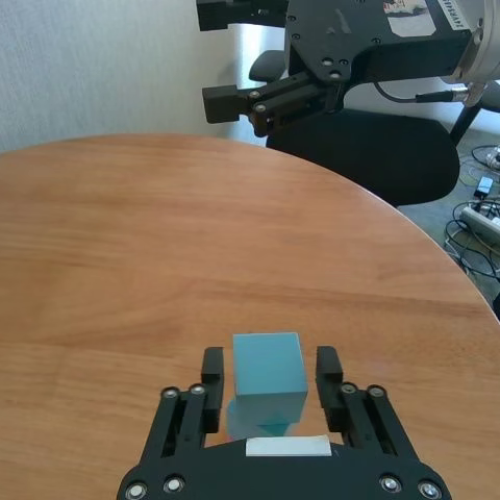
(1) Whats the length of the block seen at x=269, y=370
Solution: Looks like 4.2 centimeters.
